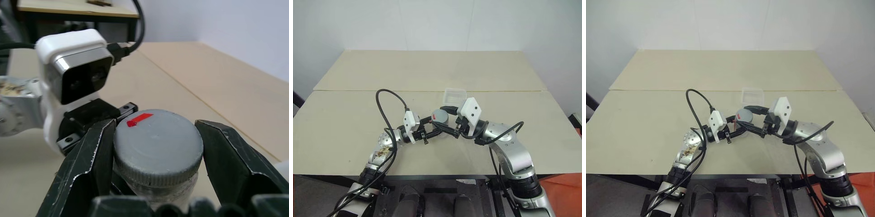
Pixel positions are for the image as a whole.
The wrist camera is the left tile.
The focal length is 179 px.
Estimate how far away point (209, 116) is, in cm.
37.2
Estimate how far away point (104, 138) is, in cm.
8.0
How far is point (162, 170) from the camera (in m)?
0.075
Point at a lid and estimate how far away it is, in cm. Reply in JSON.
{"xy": [157, 145], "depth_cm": 8.5}
